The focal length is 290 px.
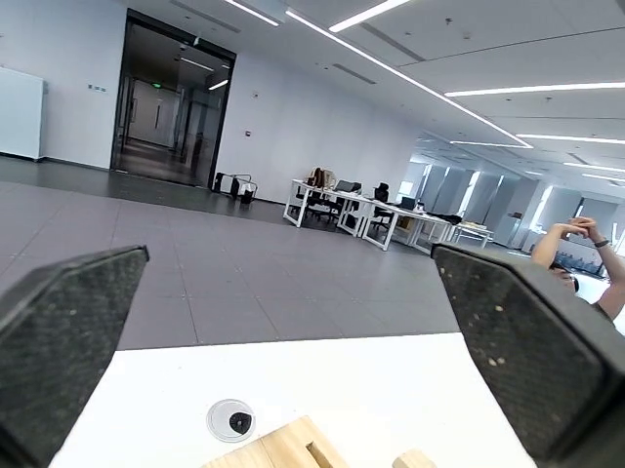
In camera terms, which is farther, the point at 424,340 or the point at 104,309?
the point at 424,340

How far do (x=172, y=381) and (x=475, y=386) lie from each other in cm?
55.2

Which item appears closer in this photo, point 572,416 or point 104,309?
point 572,416

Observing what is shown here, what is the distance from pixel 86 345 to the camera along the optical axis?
6.9cm

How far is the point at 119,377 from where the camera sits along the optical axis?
372 mm

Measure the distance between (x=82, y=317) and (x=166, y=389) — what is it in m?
0.37

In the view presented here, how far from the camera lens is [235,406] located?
37.9 centimetres

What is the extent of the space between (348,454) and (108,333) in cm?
37.5

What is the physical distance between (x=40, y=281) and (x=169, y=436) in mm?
340

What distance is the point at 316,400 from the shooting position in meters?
0.43

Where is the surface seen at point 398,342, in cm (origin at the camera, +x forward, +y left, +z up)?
(66.8, -20.3, -22.1)

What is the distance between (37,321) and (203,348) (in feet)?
1.48

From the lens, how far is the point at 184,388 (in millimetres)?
384

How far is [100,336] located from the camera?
7.4 cm

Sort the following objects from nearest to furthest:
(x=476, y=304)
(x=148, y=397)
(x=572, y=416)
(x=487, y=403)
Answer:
(x=572, y=416) < (x=476, y=304) < (x=148, y=397) < (x=487, y=403)

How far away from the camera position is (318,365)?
1.668 ft

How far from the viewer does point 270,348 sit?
20.20 inches

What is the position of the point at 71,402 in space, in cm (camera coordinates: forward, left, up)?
(6.3, 5.1, -3.4)

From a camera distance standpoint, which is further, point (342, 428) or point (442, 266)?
point (342, 428)

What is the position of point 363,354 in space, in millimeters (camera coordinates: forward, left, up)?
(581, -108, -216)

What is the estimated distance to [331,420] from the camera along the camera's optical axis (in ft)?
1.31

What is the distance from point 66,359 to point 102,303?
1.6 cm

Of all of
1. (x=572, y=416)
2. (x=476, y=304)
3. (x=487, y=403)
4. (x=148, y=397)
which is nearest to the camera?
(x=572, y=416)
